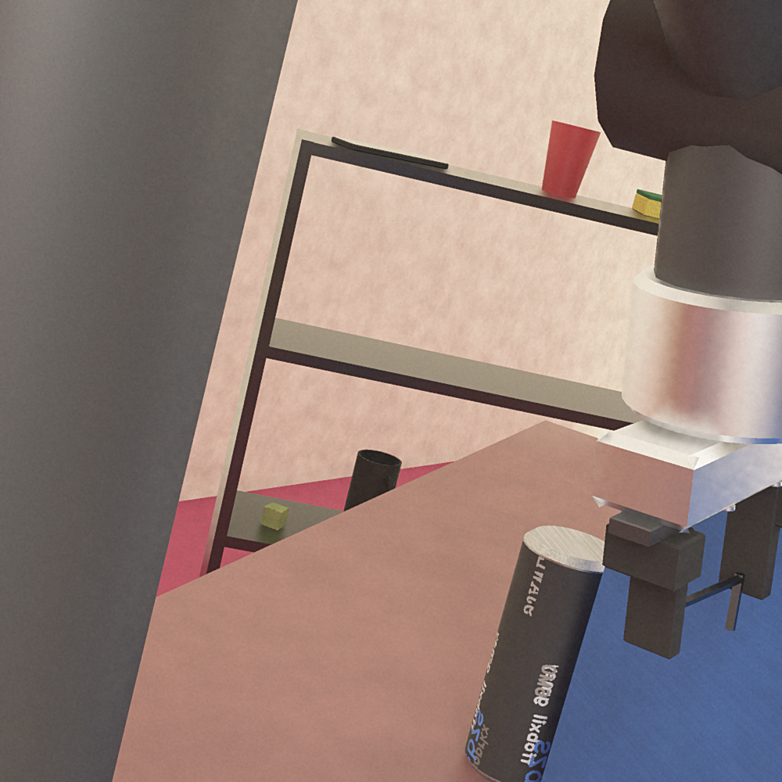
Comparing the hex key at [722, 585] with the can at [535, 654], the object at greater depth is the can.
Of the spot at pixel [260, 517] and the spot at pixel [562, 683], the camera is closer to the spot at pixel [562, 683].
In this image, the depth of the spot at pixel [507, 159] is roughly 4204 mm.
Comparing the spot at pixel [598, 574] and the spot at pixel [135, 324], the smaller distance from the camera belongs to the spot at pixel [135, 324].
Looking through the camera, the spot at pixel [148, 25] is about 141 mm away.
